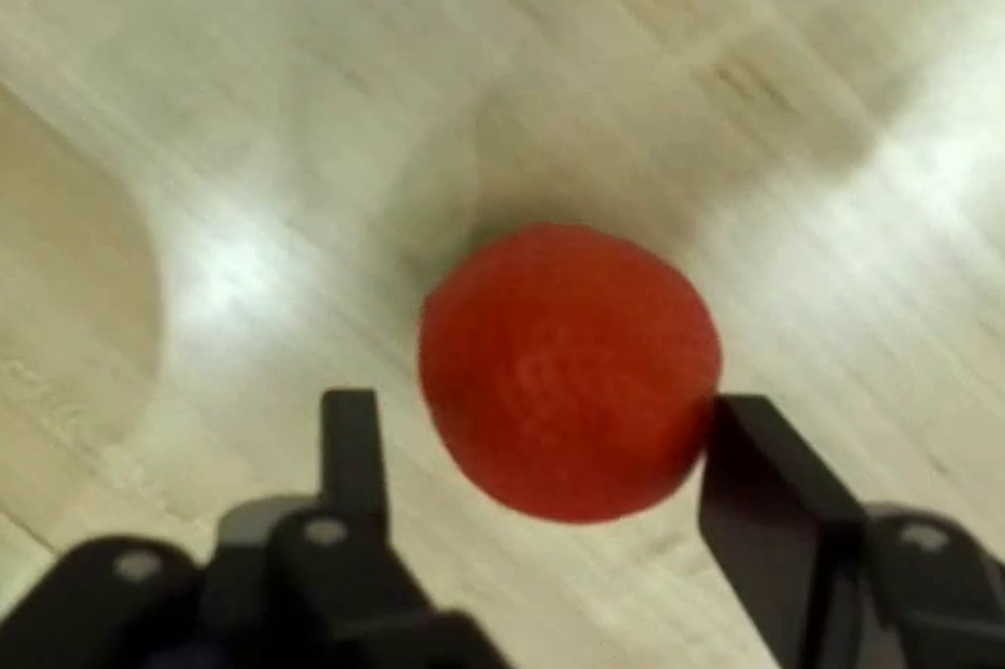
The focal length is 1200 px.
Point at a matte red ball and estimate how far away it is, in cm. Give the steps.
Location: (568, 333)
Opposite edges: (420, 342), (712, 404)
Size in pixels = sqrt((712 - 420)^2 + (404 - 342)^2) = 299 px
Real size: about 4.1 cm
Distance = focal length * real size / size in pixels = 1200 * 4.1 / 299 = 16.5 cm
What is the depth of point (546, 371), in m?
0.158
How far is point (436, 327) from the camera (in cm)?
17.2
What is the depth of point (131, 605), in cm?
10.9
